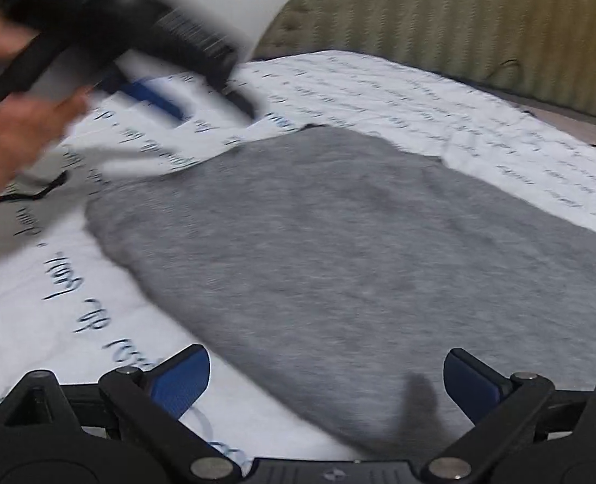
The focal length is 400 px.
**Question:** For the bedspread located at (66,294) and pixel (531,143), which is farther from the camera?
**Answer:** I'd go with pixel (531,143).

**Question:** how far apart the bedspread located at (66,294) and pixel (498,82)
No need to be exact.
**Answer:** The distance is about 113 centimetres.

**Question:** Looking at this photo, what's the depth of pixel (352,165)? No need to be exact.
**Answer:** 29 centimetres.

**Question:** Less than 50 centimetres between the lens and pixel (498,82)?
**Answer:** No.

